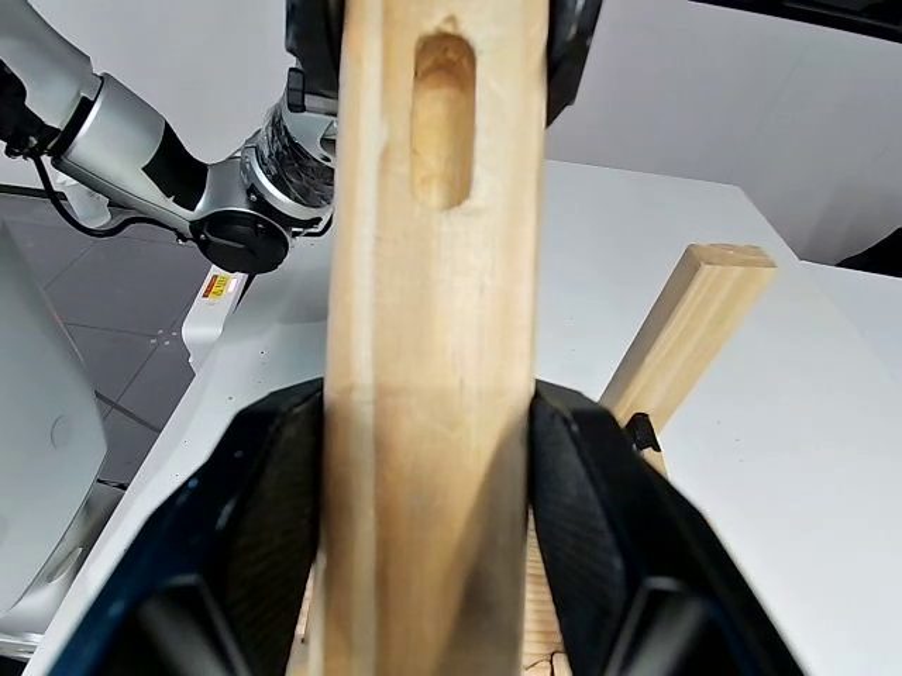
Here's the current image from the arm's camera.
Measure the width of the mortise at (444, 76) from the image. -> 1.2 centimeters
From where this photo was taken, how far away is the mortise at (444, 76)? -> 8.5 centimeters
Please estimate the real-world length of the mortise at (444, 76), taking its longest visible dimension. -> 3.3 centimeters
